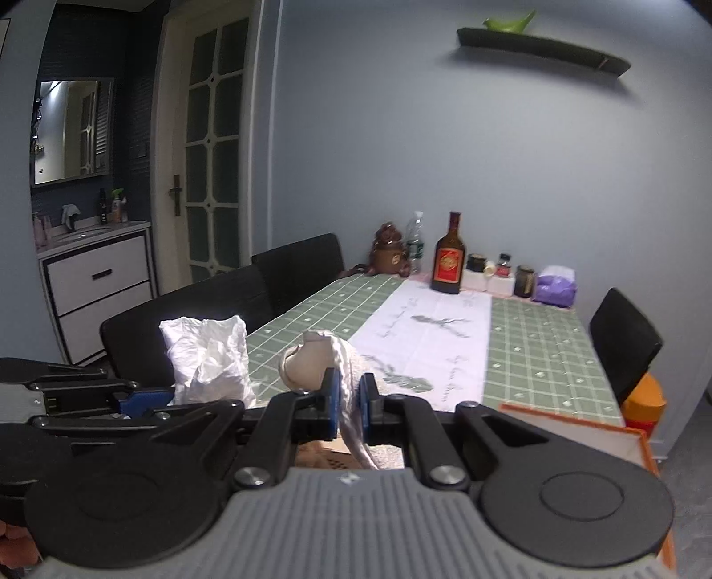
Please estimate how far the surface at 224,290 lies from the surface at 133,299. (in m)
They're about 1.51 m apart.
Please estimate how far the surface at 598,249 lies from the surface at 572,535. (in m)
They're about 1.22 m apart.
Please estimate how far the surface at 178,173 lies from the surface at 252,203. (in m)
They're about 0.73 m apart.
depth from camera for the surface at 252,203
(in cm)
It's roughly 141 cm from the lens.
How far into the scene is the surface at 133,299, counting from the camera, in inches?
Depth: 69 in.
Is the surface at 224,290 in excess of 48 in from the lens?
no
